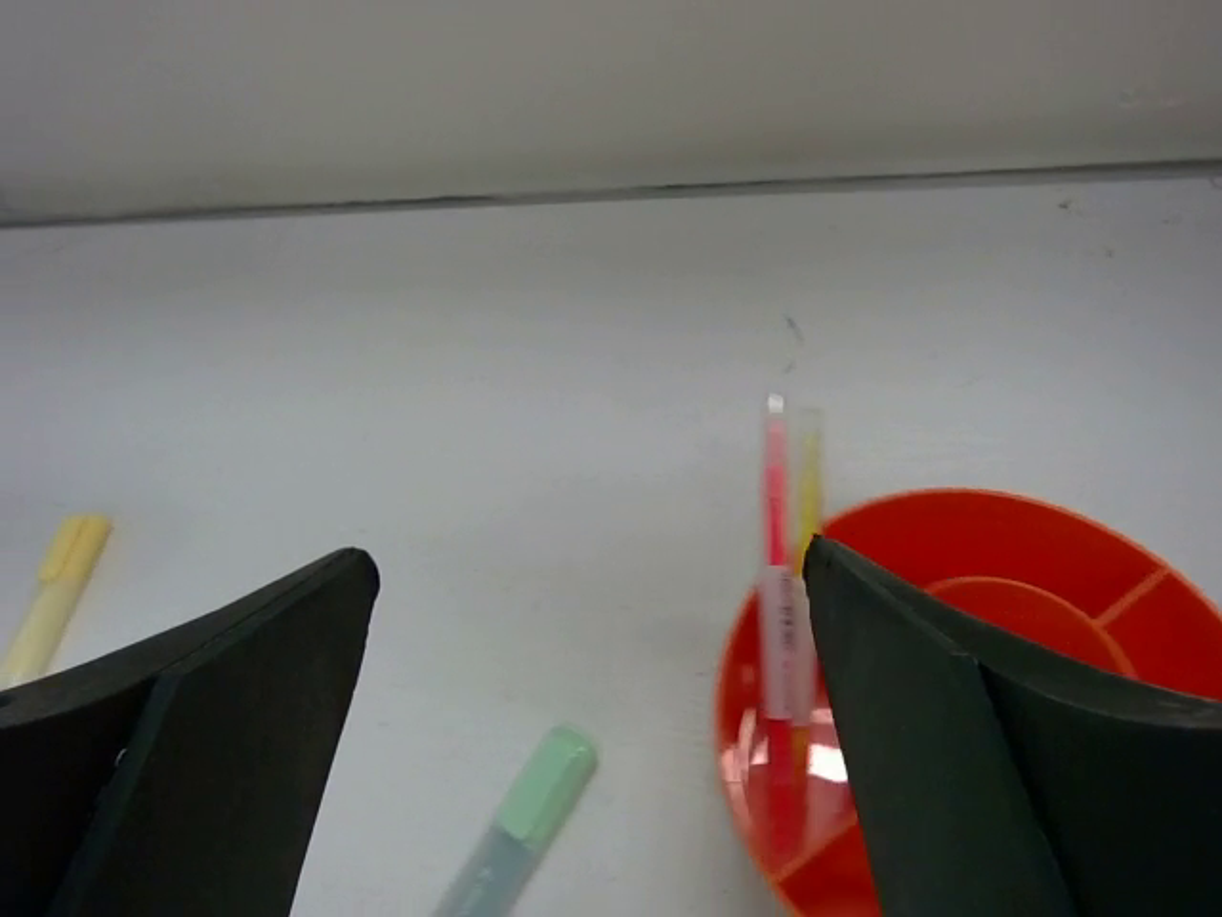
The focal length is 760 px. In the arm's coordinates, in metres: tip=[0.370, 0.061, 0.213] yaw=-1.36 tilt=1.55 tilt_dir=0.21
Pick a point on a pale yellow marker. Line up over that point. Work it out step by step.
Pale yellow marker: pixel (73, 553)
Spot straight below the gripper: (701, 809)
Error right in the image ≈ -0.345 m
Error up in the image ≈ 0.152 m
Image right, in the arm's axes = (cos(yaw), sin(yaw)) = (cos(-1.36), sin(-1.36)) = (0.209, -0.978)
Image up, in the arm's axes = (-sin(yaw), cos(yaw)) = (0.978, 0.209)
Move = error right × image right + error up × image up = -0.345 × (0.209, -0.978) + 0.152 × (0.978, 0.209) = (0.077, 0.369) m
Goal = tip + move = (0.370, 0.061) + (0.077, 0.369) = (0.447, 0.430) m
Distance to move = √(0.077² + 0.369²) = 0.377 m
Lined up already (within 0.02 m)? 0.377 ≥ 0.02, so no
